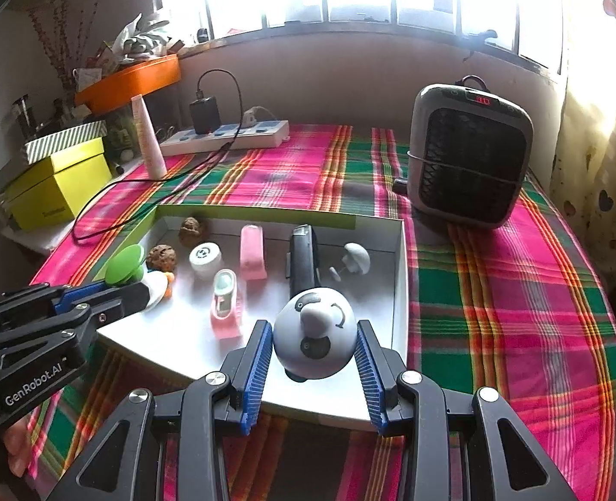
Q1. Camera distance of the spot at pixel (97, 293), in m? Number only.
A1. 0.11

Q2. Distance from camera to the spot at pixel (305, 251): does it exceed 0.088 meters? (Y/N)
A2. Y

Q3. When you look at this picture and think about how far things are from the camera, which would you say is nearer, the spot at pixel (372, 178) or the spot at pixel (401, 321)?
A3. spot at pixel (401, 321)

